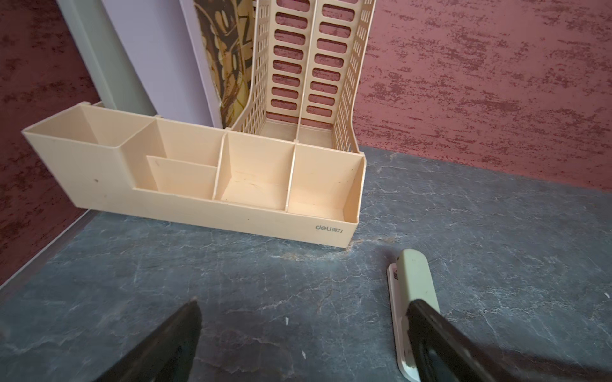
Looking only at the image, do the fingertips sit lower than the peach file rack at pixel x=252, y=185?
yes
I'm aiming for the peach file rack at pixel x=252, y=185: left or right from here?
left
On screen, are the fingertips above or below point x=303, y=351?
above
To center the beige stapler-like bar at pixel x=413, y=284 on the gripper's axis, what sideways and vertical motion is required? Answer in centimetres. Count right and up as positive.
[10.5, -8.0]
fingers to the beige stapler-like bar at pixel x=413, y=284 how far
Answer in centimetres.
15.5
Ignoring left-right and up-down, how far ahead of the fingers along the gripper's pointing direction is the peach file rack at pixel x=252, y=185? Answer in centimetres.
19.2
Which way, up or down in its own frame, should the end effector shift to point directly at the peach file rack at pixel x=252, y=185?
down
